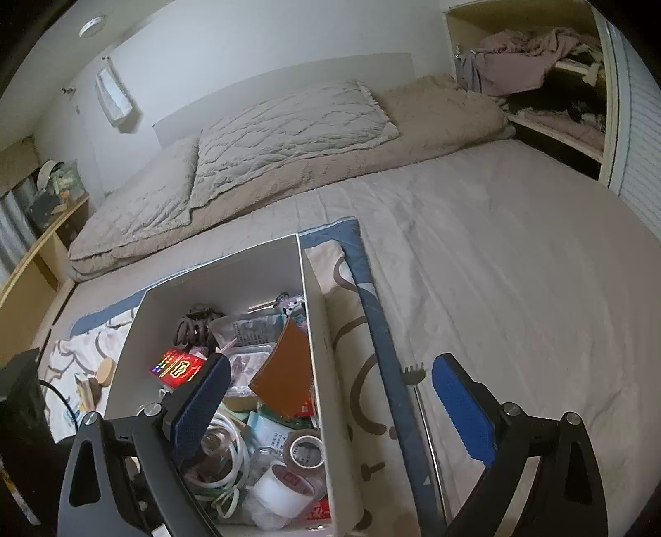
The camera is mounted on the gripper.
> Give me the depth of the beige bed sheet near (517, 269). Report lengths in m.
0.329 m
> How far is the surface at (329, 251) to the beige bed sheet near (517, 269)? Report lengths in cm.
31.2 cm
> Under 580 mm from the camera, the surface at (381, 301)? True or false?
true
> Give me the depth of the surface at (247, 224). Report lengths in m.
0.648 m
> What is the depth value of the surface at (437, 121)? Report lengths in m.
0.661 m
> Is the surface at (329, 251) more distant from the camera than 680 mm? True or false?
false
